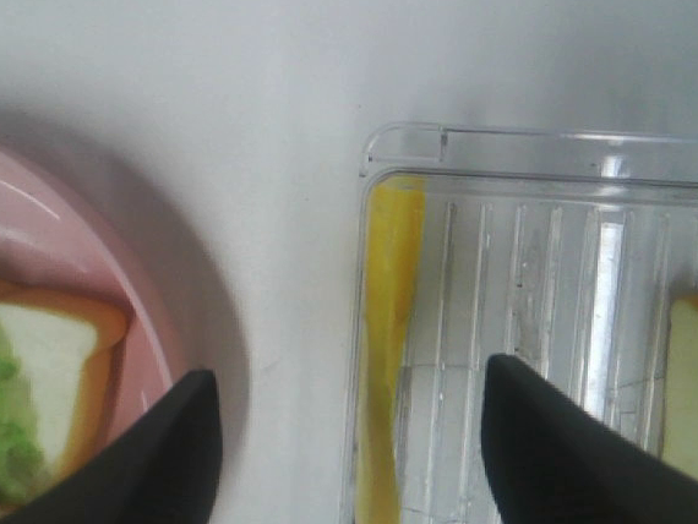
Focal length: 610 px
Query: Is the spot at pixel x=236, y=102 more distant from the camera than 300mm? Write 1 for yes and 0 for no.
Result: 0
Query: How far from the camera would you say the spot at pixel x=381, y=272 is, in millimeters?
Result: 182
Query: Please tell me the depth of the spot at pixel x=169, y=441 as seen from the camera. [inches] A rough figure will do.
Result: 4
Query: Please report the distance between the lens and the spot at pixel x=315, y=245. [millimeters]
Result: 199
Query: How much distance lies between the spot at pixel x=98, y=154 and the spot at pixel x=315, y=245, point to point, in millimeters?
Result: 78
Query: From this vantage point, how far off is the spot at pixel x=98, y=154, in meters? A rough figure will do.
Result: 0.20
